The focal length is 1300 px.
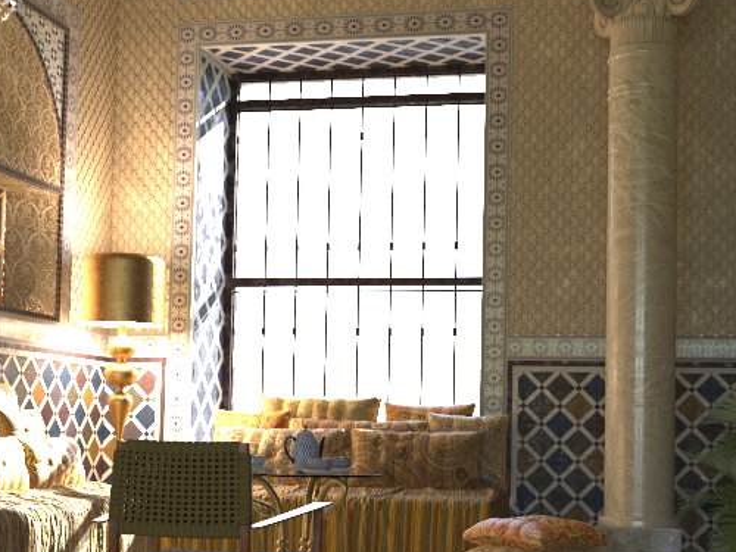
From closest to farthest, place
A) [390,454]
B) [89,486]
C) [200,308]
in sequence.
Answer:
[89,486] < [390,454] < [200,308]

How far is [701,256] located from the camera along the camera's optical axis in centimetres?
1153

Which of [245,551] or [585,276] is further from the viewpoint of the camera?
[585,276]

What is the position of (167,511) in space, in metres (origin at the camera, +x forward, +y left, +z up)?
(5.60, 0.87, -1.02)

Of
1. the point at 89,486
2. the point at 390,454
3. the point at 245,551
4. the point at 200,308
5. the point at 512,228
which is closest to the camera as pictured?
the point at 245,551

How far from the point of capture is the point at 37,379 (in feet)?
37.1

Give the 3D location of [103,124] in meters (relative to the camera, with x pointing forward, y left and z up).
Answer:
(12.73, 2.55, 1.45)

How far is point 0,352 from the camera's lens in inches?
421

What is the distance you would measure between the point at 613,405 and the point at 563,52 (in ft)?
11.1

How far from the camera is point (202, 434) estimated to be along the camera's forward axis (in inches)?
504

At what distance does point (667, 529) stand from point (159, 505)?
5.87m

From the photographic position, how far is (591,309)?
11.7m

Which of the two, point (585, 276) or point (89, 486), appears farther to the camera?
point (585, 276)

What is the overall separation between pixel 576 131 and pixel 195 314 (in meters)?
4.01

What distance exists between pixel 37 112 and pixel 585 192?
4874mm

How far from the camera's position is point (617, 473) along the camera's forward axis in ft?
34.8

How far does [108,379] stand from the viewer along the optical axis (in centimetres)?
1169

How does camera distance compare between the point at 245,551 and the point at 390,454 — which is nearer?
the point at 245,551

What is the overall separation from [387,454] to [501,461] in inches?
39.1

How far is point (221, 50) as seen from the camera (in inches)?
511

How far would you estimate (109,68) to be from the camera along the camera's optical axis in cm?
1288

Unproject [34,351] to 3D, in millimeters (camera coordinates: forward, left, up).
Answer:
(11254, 2874, -652)

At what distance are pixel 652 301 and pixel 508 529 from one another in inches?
97.7
